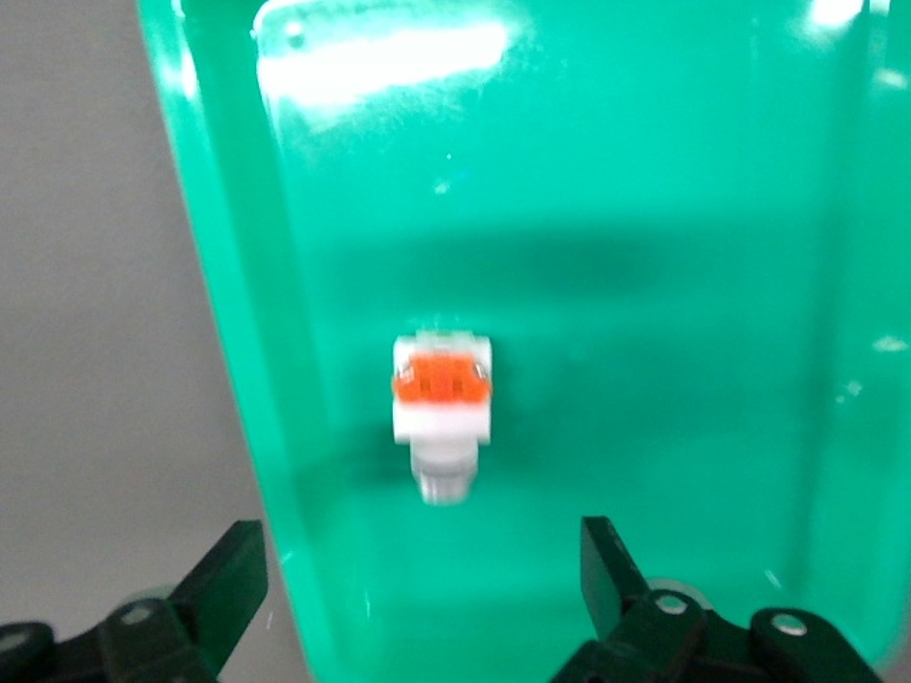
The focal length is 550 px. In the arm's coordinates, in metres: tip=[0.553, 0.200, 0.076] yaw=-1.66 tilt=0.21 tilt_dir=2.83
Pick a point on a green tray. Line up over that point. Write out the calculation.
Green tray: pixel (652, 195)
Where the gripper would land: (440, 464)
Gap right in the picture ≈ 0.082 m
Gap up in the picture ≈ 0.101 m
Picture right, in the arm's axes = (cos(yaw), sin(yaw)) = (cos(-1.66), sin(-1.66)) = (-0.089, -0.996)
Picture up, in the arm's axes = (-sin(yaw), cos(yaw)) = (0.996, -0.089)
Move = gap right × picture right + gap up × picture up = 0.082 × (-0.089, -0.996) + 0.101 × (0.996, -0.089) = (0.093, -0.091) m
Target = tip + move = (0.553, 0.200) + (0.093, -0.091) = (0.646, 0.109) m
Distance to move = √(0.093² + (-0.091)²) = 0.130 m
Lined up before the move (within 0.02 m)? 0.130 ≥ 0.02, so no
